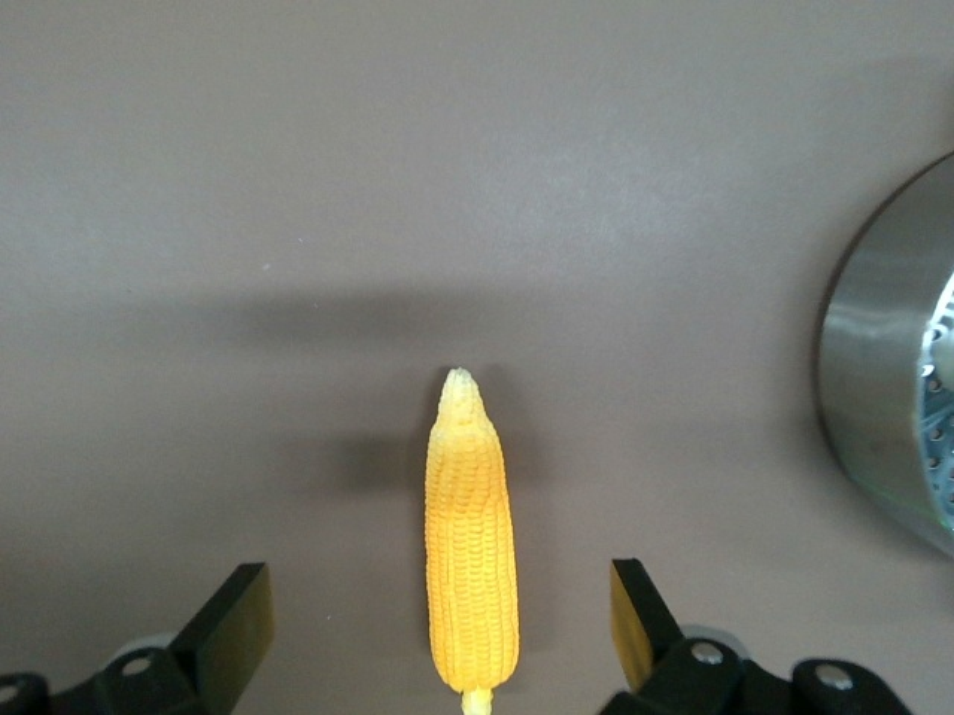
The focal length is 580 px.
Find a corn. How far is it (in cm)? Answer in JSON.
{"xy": [473, 574], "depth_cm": 29.9}
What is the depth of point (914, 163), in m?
0.298
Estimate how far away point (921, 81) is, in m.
0.291
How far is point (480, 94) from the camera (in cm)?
29.6
